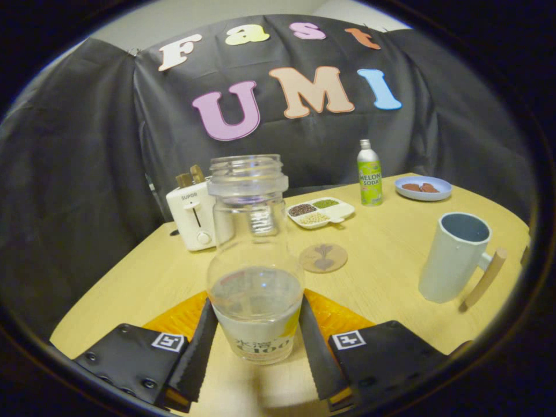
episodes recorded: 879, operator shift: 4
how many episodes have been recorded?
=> 879 episodes have been recorded.
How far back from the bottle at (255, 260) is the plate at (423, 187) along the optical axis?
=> 0.363 m
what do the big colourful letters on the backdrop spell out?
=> fast umi
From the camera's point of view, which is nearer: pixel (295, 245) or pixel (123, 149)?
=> Pixel (295, 245)
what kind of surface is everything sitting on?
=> it's all on a light, yellowish wooden table.
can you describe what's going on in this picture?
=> a gripper is holding a clear, open bottle over a light wooden table, seen through a round fisheye view. around it are a white toaster, a divided dish with small bits of food, a round coaster, a green and silver soda bottle, a blue plate with some brown food and a light blue mug. behind it all is a black cloth with colourful letters on it.
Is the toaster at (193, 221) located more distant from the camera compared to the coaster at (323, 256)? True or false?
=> True
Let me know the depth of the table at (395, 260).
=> 0.252 m
